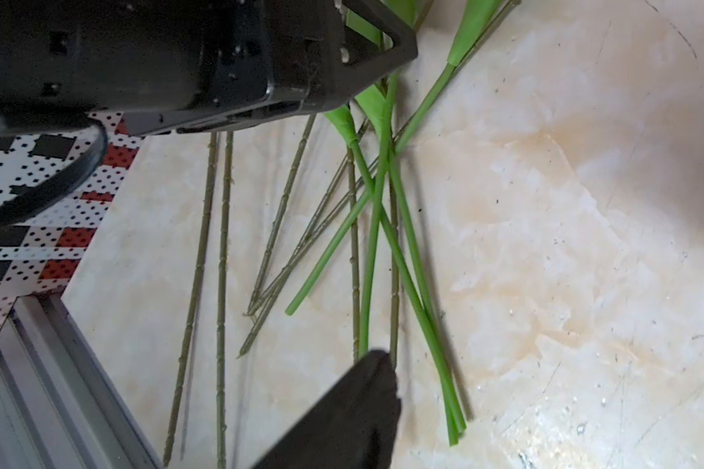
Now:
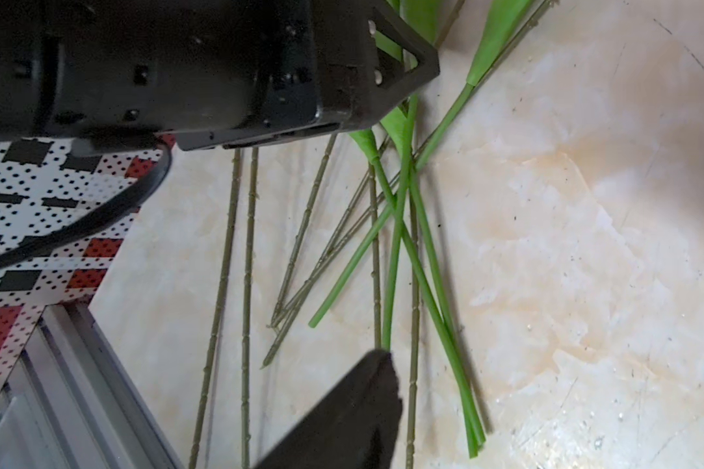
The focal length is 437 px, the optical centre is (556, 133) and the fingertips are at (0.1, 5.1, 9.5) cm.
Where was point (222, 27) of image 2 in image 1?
out of view
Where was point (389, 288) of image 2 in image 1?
[368, 274]
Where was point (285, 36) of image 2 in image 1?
[234, 6]
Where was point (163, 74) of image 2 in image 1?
[87, 43]
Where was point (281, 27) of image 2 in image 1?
out of view
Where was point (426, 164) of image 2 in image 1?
[407, 147]
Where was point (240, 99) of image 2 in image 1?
[186, 75]
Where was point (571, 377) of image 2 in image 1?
[553, 362]
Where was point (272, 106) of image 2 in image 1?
[221, 83]
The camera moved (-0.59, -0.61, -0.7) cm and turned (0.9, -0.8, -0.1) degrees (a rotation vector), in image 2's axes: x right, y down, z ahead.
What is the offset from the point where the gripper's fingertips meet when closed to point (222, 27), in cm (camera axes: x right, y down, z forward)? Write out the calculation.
Same point in image 1: out of view, so can't triangulate
Depth: about 14.8 cm
Right of the camera: about -11.4 cm
Down from the camera: about -3.3 cm
From the fingertips = (right, down, depth) - fingertips = (-11.4, -3.3, 14.8) - (0.1, 5.1, 9.5) = (-11.5, -8.4, 5.3) cm
Would the fingertips close on that exact spot? no
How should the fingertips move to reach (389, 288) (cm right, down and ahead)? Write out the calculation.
Same point in image 1: (368, 274)
Lens distortion: small
Corrected for the turn = (368, 274) rotated by (-0.9, 0.8, 0.1) degrees = (374, 280)
Disparity in x = 374 - 389 = -15 px
Pixels from centre = 374 - 556 = -182 px
Depth = (focal length * move right - pixels from centre * move ahead) / disparity = (437 * (-0.59) - (-182) * (-0.7)) / (-15) = (-257.83 - 127.4) / (-15) = -385.23 / (-15) = 25.7 cm
Right of the camera: about -9.9 cm
Down from the camera: about 8.5 cm
From the fingertips = (right, down, depth) - fingertips = (-9.9, 8.5, 25.7) - (0.1, 5.1, 9.5) = (-10.0, 3.4, 16.2) cm
Would the fingertips close on that exact spot? no
